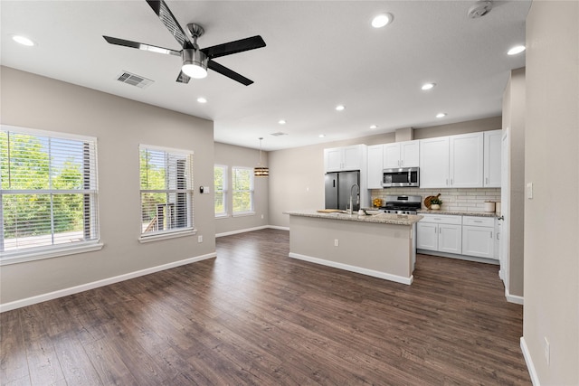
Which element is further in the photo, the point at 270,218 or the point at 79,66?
the point at 270,218

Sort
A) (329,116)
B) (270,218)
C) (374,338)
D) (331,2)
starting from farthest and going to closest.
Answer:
(270,218) > (329,116) > (374,338) > (331,2)

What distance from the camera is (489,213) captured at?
4.23m

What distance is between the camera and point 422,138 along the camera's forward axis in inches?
214

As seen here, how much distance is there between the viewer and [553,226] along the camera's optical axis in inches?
51.7

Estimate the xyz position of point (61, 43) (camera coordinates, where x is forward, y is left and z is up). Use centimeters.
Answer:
(228, 224, 147)

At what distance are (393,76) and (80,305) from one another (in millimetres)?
4791

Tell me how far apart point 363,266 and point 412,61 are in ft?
9.61

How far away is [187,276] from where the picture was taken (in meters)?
3.76

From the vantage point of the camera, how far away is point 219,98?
11.9 feet

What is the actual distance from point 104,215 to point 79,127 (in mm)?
1258

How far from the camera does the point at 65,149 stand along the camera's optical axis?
10.1 ft

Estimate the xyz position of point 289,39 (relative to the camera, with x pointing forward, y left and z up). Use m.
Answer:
(2.21, 0.00, 1.47)

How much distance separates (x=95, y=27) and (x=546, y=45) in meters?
3.42

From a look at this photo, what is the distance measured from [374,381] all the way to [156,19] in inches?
131

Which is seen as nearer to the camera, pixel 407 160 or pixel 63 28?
pixel 63 28

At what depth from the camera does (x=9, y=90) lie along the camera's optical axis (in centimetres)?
269

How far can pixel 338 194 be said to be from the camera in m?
6.17

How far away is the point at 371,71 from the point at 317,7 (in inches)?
50.3

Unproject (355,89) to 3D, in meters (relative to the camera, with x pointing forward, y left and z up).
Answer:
(3.36, -0.97, 1.50)

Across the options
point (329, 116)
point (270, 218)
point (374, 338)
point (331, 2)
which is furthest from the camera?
point (270, 218)

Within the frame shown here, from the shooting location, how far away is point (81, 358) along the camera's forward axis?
192 centimetres

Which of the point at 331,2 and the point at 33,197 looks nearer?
the point at 331,2
